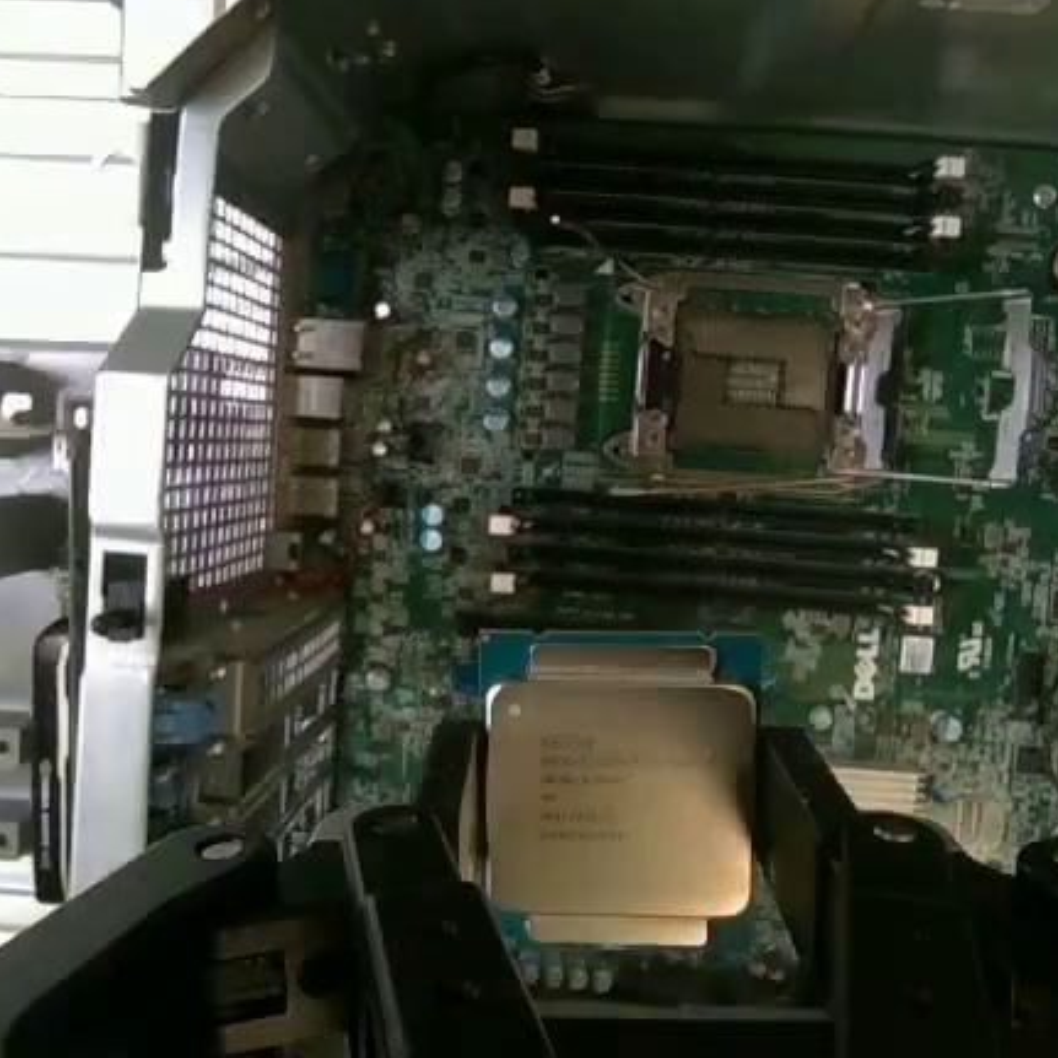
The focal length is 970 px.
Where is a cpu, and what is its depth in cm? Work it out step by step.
Location: (619, 801)
Endpoints: (617, 944), (622, 647)
Span in the image = sqrt((622 - 617)^2 + (944 - 647)^2) = 297 px
Actual span: about 4.2 cm
Distance = focal length * actual span / span in the image = 970 * 4.2 / 297 = 13.7 cm
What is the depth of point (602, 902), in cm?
13.7
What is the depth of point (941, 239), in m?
0.34
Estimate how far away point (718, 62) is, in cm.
30.0
